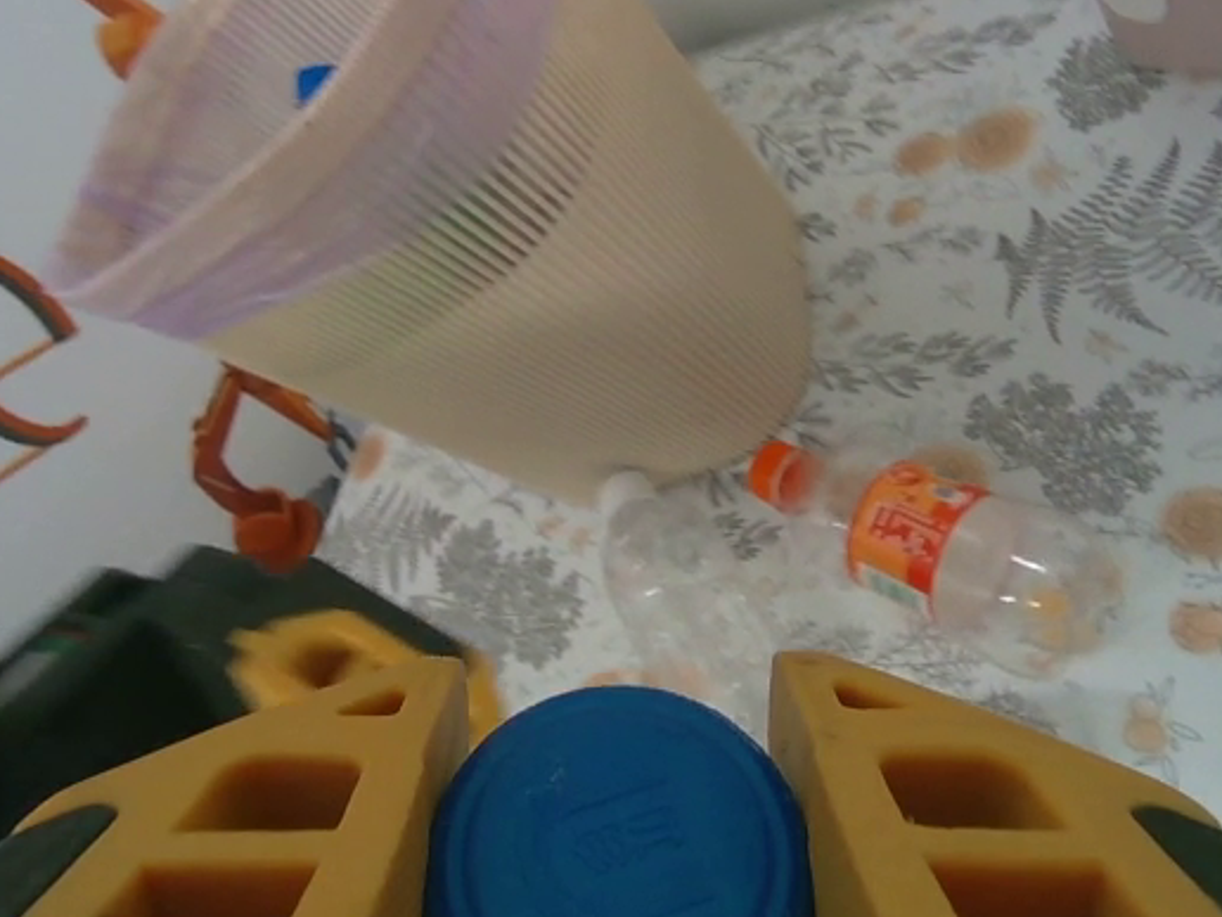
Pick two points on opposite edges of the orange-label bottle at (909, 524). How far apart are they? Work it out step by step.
True size ≈ 5.3 cm
Edge pixels: (877, 591), (934, 474)
Size in the image = √((934 − 877)² + (591 − 474)²) = 130 px
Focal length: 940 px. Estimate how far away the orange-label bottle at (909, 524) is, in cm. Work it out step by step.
Depth = focal length × true size / size in the image = 940 × 5.3 / 130 = 38.3 cm
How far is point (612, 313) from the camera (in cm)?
40.3
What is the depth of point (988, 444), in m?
0.421
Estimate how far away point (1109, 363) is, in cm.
40.2
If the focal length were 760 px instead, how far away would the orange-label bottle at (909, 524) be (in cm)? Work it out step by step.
Depth = focal length × true size / size in the image = 760 × 5.3 / 130 = 31.0 cm
